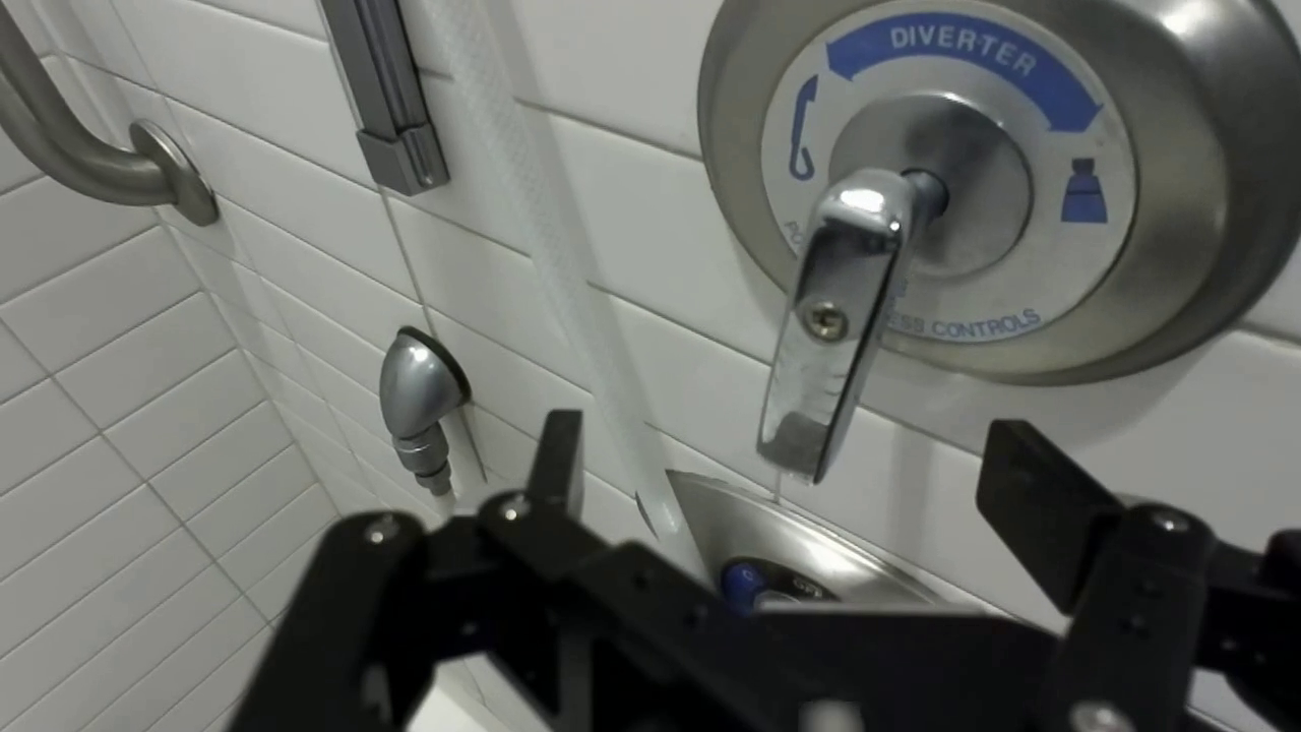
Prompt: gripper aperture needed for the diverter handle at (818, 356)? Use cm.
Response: 1.9 cm

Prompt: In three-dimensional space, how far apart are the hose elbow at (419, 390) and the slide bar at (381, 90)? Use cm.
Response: Somewhere around 21.0 cm.

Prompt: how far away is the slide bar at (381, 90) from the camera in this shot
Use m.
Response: The depth is 0.291 m.

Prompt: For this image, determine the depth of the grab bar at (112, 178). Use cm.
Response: 50.2 cm.

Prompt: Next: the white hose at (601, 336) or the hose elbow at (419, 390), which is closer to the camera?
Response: It's the white hose.

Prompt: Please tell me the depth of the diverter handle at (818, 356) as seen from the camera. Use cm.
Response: That's 15.6 cm.

